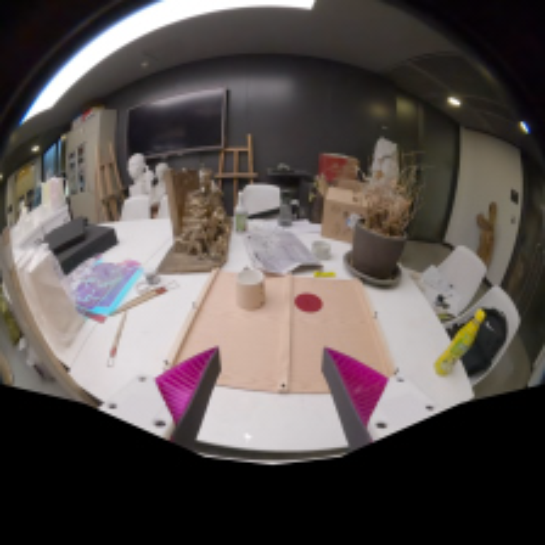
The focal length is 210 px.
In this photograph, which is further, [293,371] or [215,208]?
[215,208]

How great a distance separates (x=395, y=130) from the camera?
2115 millimetres

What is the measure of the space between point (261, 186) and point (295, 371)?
1906 mm

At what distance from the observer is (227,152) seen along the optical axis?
7.820 ft

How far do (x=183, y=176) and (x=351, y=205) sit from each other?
827 millimetres

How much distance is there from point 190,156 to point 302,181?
1534 millimetres

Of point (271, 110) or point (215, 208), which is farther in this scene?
point (271, 110)

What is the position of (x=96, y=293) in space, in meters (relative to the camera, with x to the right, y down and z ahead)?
(-0.670, 0.081, 0.588)

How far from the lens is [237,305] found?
25.93 inches

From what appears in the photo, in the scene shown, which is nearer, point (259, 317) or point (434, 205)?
point (259, 317)

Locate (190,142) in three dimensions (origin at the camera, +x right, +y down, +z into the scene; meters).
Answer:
(-1.039, -1.644, 2.186)

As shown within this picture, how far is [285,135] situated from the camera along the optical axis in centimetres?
227.0

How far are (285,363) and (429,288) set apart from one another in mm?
1309

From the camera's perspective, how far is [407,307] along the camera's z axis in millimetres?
666

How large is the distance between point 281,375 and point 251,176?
2.478 m

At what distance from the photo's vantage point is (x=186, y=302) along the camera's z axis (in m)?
0.657

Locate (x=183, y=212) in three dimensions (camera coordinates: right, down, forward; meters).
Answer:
(-0.397, -0.263, 0.866)

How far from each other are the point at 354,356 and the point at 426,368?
24.4cm

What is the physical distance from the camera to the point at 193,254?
0.864 metres

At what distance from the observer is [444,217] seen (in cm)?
299.2

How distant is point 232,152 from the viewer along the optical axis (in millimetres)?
2381

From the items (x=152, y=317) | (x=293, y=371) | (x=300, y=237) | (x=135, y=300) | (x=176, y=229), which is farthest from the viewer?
(x=300, y=237)

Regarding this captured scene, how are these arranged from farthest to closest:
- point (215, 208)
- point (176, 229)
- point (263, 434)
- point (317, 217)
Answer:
point (317, 217) → point (215, 208) → point (176, 229) → point (263, 434)
